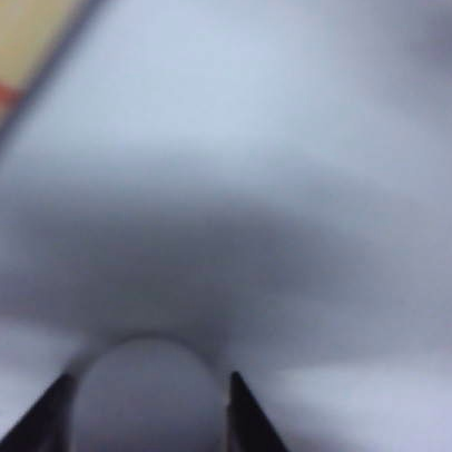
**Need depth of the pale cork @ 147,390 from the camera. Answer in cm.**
~8.8 cm

